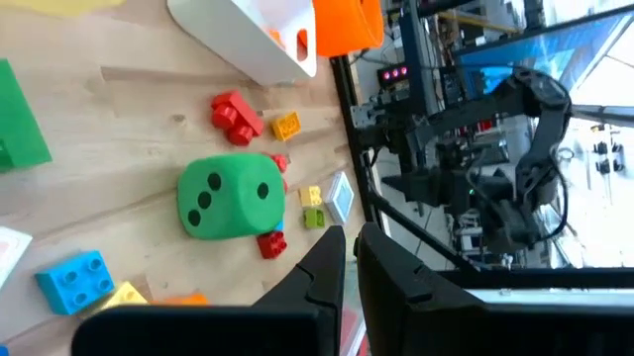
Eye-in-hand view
Input: Which statement about distance from the camera is true: the green die near [232, 198] is nearer or the red block near [271, 242] is nearer?
A: the red block is nearer
B: the green die is nearer
Output: B
Input: If a flashlight at the blue tile near [75, 282] were aimed straight at the red block near [271, 242], which way across the photo would its beam point, right or left?
A: left
B: right
Output: B
Input: Pulled directly away from the camera, would the green die near [232, 198] lead the way ahead of the red block near [271, 242]?
A: no
B: yes
Output: A
Input: Would shifting the gripper slightly rightward, as seen by the camera, bring it nearer to the green die near [232, 198]?
A: yes
B: no
Output: B
Input: In a pixel editor, which arrow, left or right, would you hold to drag a marker placed on the blue tile near [75, 282] over to the green die near [232, 198]?
A: left
B: right
Output: B
